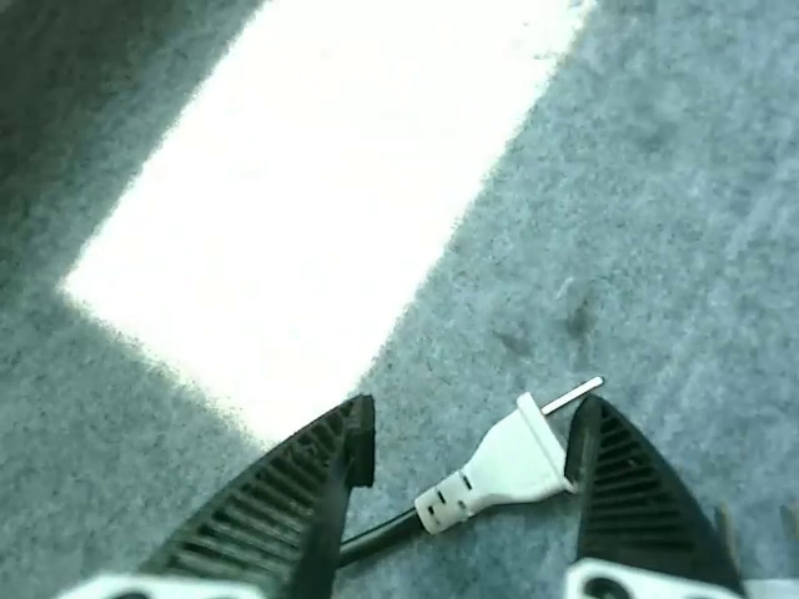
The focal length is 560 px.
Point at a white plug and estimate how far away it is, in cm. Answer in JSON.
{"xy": [517, 462], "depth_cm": 14.5}
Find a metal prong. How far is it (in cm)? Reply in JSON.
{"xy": [589, 386], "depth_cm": 15.0}
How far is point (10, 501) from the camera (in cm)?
17.4
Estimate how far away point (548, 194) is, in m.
0.172
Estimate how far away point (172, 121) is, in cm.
21.1
